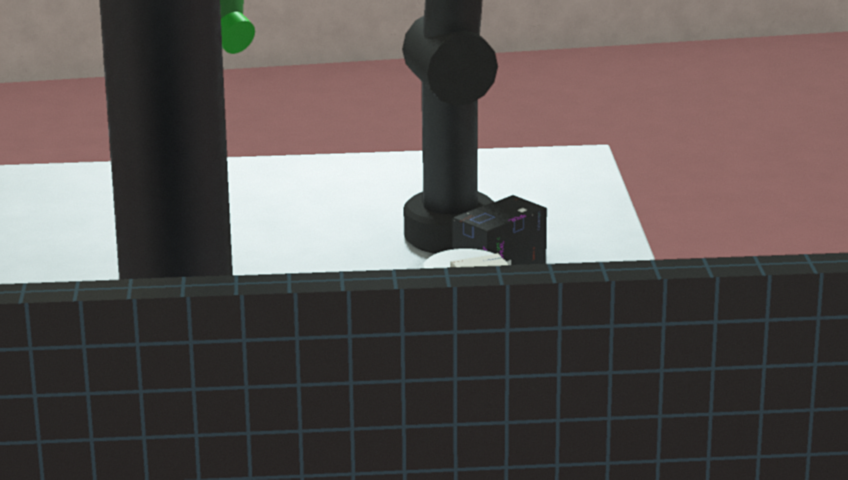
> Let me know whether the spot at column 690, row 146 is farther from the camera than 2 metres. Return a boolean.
True
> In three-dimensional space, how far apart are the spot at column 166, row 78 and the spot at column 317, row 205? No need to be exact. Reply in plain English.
It comes to 0.8 metres.
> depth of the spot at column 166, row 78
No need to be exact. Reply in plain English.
The camera is 1.3 metres from the spot at column 166, row 78.
